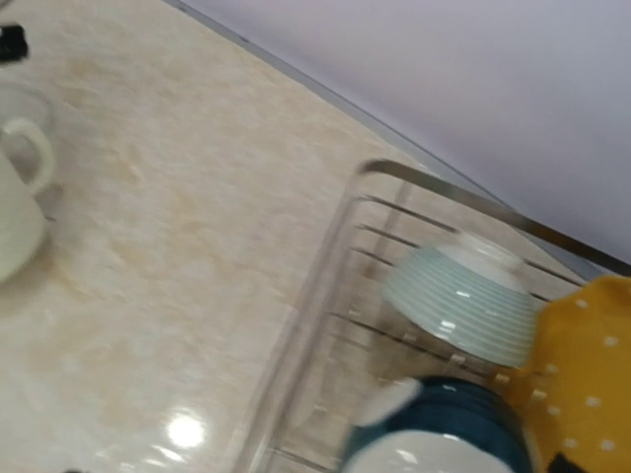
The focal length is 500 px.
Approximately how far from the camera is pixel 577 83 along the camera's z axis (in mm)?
387

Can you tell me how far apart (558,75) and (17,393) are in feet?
1.621

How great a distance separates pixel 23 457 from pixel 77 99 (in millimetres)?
349

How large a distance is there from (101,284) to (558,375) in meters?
0.337

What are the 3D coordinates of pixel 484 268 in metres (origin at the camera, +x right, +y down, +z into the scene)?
(0.107, 0.019, 0.299)

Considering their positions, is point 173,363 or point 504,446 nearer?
point 504,446

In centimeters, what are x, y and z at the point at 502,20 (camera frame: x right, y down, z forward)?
(16.4, -18.6, 39.6)

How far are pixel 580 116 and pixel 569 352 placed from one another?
218 mm

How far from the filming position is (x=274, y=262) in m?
0.412

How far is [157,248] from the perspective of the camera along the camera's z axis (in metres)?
0.401

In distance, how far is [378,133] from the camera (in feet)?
1.710

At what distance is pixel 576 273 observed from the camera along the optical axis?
0.460m

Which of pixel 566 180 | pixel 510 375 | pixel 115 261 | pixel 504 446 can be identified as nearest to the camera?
pixel 504 446

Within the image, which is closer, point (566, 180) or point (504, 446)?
point (504, 446)

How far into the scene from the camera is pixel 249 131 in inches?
19.37

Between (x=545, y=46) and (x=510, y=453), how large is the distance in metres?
0.329

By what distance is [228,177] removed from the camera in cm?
45.4

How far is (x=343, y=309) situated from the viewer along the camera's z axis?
398 millimetres

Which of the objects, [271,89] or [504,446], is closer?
[504,446]

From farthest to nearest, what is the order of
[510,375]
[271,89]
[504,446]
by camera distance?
1. [271,89]
2. [510,375]
3. [504,446]

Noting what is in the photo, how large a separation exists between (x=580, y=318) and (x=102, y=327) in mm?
338

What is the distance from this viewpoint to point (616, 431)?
9.26 inches

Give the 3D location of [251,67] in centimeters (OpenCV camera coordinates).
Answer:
(-6.6, -19.1, 54.9)
